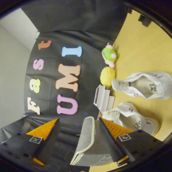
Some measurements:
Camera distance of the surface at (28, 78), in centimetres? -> 105.6 centimetres.
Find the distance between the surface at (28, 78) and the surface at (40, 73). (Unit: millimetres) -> 301 millimetres.
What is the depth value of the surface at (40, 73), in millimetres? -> 1032 millimetres.
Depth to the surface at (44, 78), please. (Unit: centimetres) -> 102.0 centimetres.
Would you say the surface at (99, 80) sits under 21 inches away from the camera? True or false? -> False.
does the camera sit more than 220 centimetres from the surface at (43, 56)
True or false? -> False.
